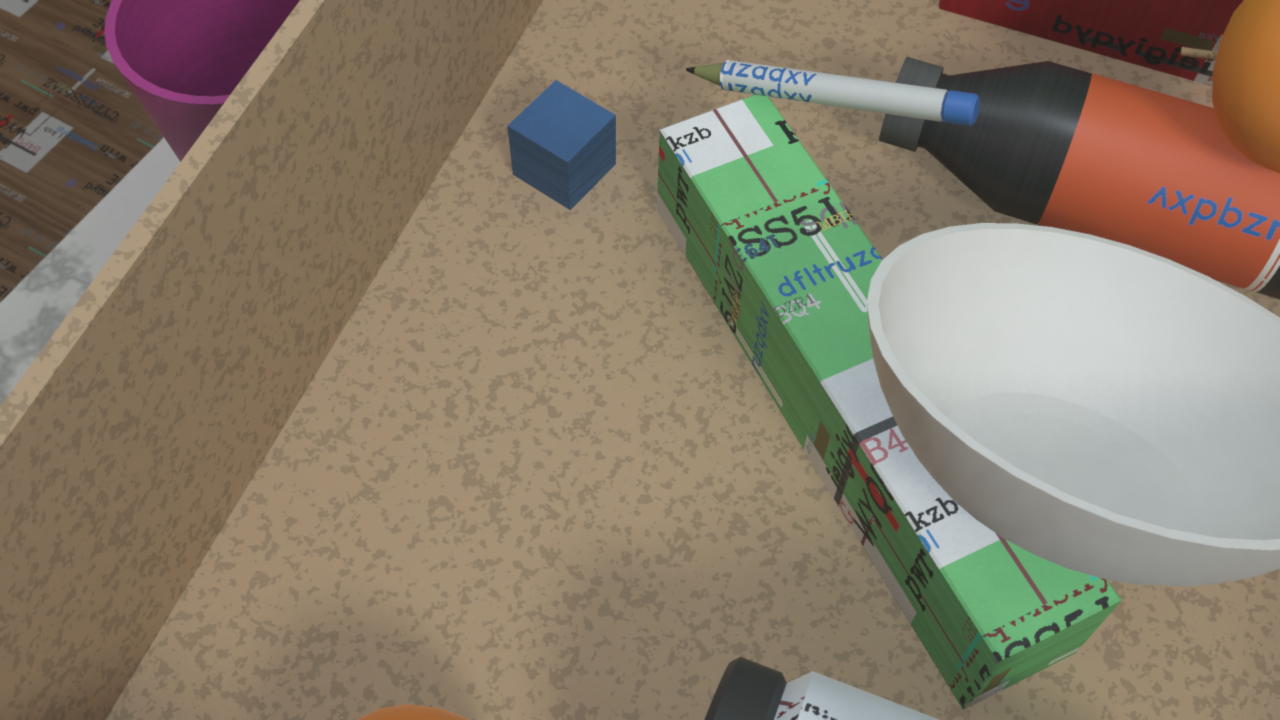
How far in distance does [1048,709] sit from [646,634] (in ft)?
0.382

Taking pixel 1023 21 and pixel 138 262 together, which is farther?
pixel 1023 21

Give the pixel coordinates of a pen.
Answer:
(843,91)

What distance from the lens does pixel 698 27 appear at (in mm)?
520

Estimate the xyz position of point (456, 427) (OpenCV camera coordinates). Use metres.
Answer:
(-0.058, 0.021, 0.429)

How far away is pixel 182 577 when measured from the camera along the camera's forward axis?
395mm

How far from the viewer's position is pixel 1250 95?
38.5 cm

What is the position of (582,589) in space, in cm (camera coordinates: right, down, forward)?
(-1.7, 6.8, 40.1)

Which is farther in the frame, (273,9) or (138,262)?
(273,9)

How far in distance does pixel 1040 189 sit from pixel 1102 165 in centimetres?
2.0

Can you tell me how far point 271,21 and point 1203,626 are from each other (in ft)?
1.144

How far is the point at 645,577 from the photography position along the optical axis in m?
0.403

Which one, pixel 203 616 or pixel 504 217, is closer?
pixel 203 616

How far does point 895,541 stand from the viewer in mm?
381

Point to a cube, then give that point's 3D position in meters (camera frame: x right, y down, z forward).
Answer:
(562, 144), at (-0.026, -0.073, 0.455)

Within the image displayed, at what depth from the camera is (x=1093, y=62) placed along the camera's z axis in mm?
512

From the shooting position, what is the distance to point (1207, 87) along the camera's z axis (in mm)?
506

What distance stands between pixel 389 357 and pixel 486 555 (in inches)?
3.08

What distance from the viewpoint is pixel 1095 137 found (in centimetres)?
42.9
